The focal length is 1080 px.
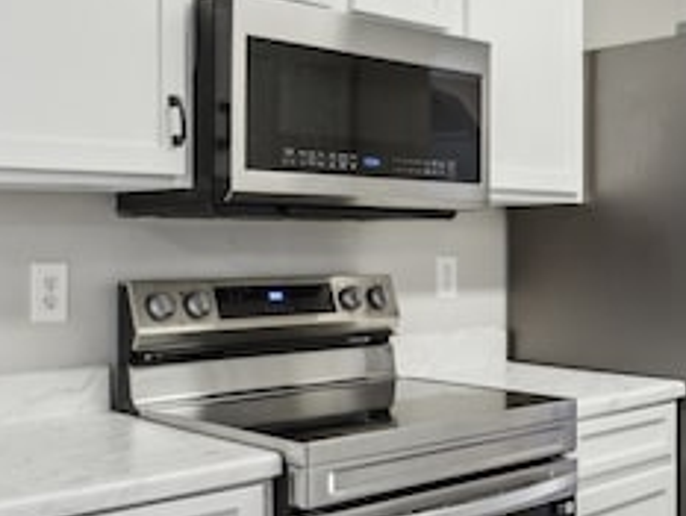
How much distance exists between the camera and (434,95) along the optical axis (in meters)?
2.54

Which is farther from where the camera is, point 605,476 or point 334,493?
point 605,476

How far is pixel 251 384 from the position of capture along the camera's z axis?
2542 millimetres

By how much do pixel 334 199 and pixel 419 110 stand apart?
336 mm

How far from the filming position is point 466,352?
3.19 metres

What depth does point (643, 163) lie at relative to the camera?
298 cm

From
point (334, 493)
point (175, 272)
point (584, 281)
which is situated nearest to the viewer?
point (334, 493)

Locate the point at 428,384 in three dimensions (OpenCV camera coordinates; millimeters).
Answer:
(218, 320, 2721)

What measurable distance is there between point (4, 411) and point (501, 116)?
4.65 feet

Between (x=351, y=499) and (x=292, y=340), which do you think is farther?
(x=292, y=340)

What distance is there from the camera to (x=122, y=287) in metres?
2.41

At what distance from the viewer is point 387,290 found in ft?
9.49

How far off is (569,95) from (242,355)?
3.86 ft

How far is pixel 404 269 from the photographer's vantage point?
3.06 meters

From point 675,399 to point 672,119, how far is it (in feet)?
2.50

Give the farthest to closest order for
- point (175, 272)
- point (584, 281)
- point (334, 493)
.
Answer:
point (584, 281), point (175, 272), point (334, 493)

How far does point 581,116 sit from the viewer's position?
3025 mm

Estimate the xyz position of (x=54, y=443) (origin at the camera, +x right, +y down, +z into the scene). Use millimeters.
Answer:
(-536, 346, 2038)

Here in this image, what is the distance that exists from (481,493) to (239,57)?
1.00m

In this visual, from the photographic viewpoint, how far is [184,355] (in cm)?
243

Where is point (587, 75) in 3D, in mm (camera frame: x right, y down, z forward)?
(722, -537, 3149)

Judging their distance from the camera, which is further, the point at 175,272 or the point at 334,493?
the point at 175,272

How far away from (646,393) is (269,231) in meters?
1.04
